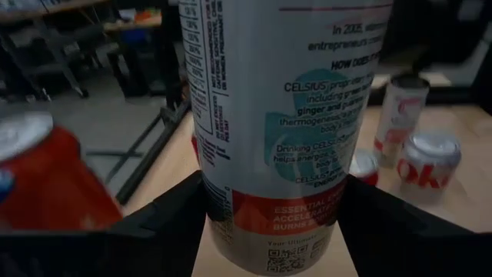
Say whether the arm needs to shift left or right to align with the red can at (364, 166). right
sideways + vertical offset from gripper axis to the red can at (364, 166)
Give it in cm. right: 12.8 cm and down: 7.4 cm
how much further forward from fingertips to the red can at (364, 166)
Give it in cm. about 17.0 cm
